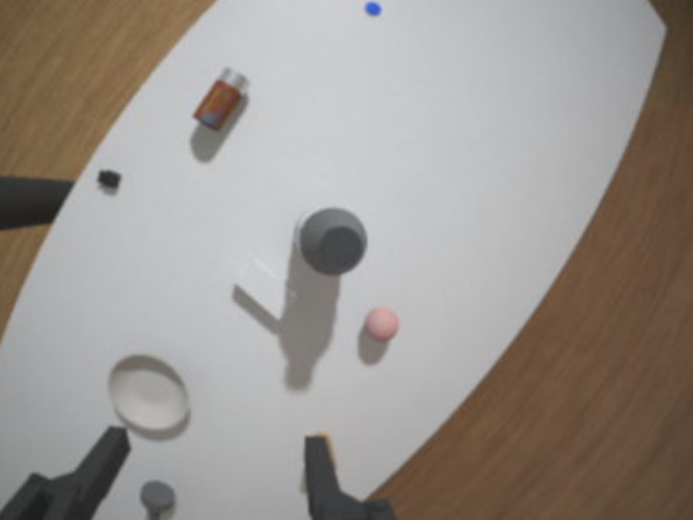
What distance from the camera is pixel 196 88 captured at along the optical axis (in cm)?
34.4

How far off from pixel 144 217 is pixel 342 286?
0.753 ft

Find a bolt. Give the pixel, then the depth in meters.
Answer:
(156,499), 0.362 meters

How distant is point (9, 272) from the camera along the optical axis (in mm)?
935

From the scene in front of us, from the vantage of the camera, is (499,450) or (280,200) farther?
(499,450)

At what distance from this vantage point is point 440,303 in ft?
1.424

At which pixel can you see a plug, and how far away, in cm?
[109, 179], 33.0 cm

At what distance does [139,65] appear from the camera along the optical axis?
949 millimetres

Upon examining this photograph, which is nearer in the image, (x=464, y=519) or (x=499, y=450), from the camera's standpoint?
(x=464, y=519)

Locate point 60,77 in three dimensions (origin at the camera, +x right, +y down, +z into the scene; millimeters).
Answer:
(-942, -655, 887)

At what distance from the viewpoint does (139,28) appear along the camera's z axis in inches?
36.46

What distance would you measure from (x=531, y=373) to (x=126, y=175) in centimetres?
73.0

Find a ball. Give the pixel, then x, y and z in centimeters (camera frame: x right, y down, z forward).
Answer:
(382,324), at (3.8, 6.7, 38.3)

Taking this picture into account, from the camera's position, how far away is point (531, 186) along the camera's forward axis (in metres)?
0.438

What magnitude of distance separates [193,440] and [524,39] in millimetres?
689

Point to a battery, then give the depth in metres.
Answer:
[221,98], 0.322 metres

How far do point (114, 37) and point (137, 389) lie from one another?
3.865 feet

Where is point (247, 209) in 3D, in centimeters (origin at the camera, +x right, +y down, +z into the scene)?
(-10.2, -5.4, 37.5)

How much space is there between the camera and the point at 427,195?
16.20 inches

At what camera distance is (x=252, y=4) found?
34.1cm

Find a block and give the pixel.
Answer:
[265,288]

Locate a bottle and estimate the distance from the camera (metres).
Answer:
[333,242], 0.271 metres
